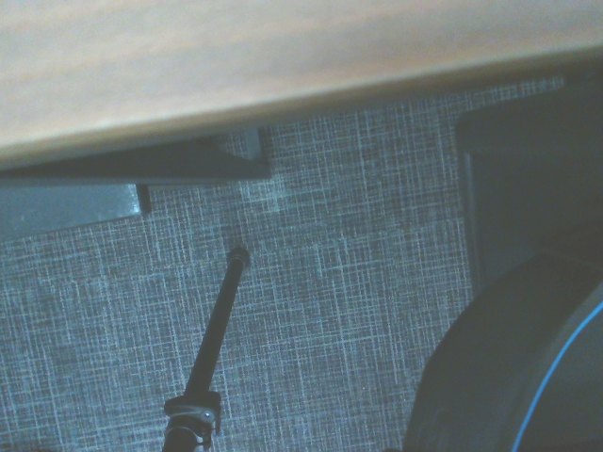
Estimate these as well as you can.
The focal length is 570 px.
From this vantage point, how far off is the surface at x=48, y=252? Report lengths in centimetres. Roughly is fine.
86
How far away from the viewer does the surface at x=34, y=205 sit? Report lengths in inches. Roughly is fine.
14
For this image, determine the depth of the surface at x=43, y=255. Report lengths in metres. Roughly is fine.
0.86
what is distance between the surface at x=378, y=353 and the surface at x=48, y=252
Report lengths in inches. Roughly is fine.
20
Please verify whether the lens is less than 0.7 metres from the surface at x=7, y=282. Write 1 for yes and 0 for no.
0
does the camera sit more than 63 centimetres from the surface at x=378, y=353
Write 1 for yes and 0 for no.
1
